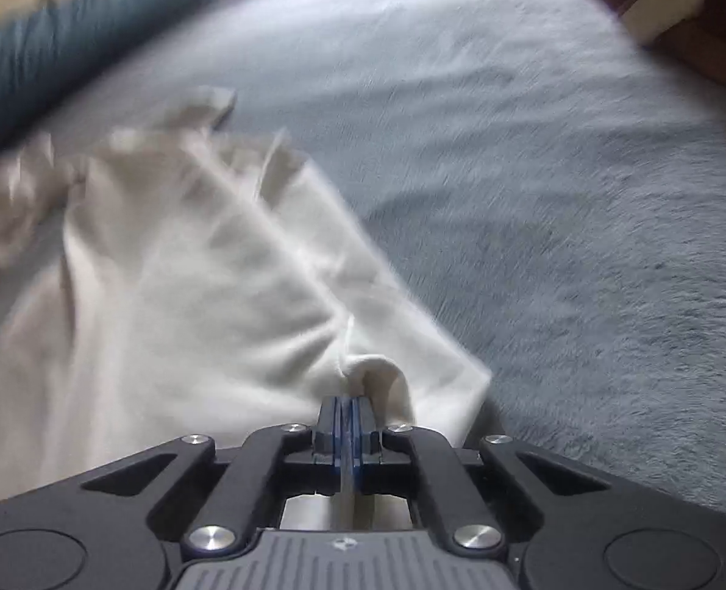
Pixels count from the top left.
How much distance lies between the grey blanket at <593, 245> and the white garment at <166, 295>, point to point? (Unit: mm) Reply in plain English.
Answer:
Around 223mm.
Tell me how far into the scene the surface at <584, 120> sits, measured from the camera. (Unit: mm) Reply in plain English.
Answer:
The surface at <584, 120> sits about 273mm away.
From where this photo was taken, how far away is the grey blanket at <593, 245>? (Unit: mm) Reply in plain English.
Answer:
It's roughly 203mm from the lens.
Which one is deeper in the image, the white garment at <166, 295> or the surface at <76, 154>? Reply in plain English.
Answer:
It's the surface at <76, 154>.
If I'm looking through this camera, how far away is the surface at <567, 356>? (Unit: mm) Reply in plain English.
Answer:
The camera is 171mm from the surface at <567, 356>.
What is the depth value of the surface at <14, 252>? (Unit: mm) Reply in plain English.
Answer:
Close to 371mm.
